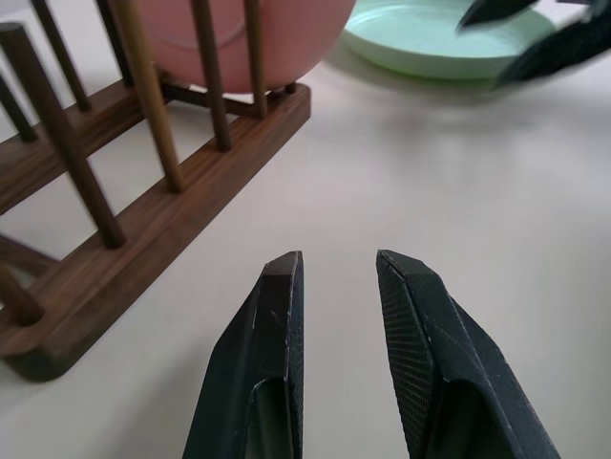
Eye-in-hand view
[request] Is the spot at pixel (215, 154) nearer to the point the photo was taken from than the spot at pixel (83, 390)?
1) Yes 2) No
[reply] 2) No
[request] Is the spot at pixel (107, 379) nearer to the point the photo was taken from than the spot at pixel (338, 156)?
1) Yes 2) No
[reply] 1) Yes
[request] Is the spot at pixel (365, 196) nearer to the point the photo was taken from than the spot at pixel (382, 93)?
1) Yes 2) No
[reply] 1) Yes
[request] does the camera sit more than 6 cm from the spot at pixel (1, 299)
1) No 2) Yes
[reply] 2) Yes
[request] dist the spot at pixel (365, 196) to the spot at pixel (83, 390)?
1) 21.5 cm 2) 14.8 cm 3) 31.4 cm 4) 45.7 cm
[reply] 2) 14.8 cm
